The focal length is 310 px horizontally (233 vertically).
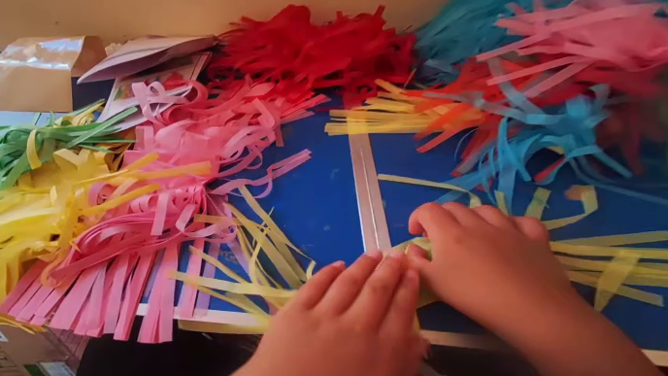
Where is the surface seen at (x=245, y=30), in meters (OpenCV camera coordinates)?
(-0.153, -0.369, 0.512)

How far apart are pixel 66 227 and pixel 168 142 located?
14.5 cm

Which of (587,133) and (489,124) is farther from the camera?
(489,124)

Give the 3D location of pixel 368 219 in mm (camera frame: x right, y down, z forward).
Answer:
(29, 39, 304)

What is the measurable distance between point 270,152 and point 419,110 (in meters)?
0.168

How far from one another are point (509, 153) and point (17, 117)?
633 millimetres

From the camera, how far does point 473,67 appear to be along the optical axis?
0.407 meters

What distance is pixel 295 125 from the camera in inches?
15.28

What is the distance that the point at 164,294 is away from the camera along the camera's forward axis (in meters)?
0.224

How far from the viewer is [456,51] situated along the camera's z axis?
1.422 feet

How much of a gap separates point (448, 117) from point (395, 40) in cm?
17.6

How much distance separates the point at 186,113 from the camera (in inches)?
13.52

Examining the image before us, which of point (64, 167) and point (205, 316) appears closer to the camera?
point (205, 316)

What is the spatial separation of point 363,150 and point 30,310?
37.5cm

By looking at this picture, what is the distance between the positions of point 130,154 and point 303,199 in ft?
0.706

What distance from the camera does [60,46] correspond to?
369mm

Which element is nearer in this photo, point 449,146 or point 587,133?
point 587,133

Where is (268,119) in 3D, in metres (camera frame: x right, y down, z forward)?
(-0.079, -0.113, 0.369)

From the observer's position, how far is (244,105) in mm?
367

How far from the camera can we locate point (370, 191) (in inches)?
12.86

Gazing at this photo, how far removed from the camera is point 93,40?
39.8 cm
